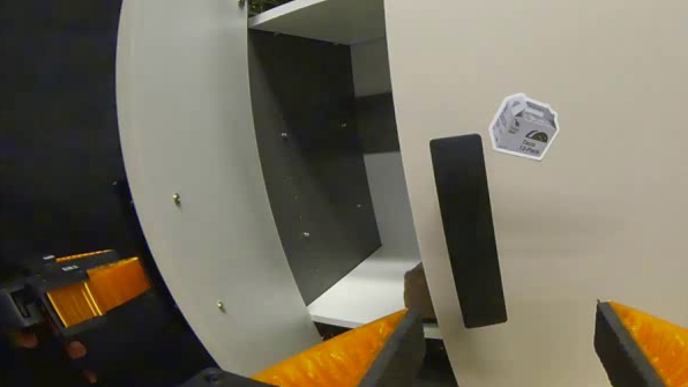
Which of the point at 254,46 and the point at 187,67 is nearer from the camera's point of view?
the point at 187,67

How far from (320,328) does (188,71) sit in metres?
0.41

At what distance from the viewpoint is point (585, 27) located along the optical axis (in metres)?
0.22

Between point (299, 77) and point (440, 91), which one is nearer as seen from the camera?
point (440, 91)

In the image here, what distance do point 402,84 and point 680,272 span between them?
335 millimetres

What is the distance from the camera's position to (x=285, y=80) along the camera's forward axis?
0.52 metres

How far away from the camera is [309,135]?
0.57 m

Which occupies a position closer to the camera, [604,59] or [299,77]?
[604,59]

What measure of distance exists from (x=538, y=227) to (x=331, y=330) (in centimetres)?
38.0

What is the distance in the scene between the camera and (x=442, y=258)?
338 millimetres

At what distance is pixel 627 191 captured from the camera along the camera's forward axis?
0.802 feet

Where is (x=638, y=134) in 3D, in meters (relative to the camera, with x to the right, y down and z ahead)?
(0.237, -0.051, 0.226)

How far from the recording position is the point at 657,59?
19.7 centimetres

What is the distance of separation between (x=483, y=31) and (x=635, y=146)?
174mm

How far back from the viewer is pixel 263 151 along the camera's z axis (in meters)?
0.48

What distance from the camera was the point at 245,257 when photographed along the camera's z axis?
1.396 ft

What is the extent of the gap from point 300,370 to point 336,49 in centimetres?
62.3

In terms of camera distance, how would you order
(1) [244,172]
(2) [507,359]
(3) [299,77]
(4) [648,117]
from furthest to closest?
1. (3) [299,77]
2. (1) [244,172]
3. (2) [507,359]
4. (4) [648,117]

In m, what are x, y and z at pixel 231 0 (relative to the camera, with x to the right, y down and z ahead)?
(-0.164, -0.246, 0.386)

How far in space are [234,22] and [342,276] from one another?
464 millimetres

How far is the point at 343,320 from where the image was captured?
18.98 inches

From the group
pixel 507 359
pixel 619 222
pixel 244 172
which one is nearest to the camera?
pixel 619 222

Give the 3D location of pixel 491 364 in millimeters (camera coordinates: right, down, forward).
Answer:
(143, 228, 360)
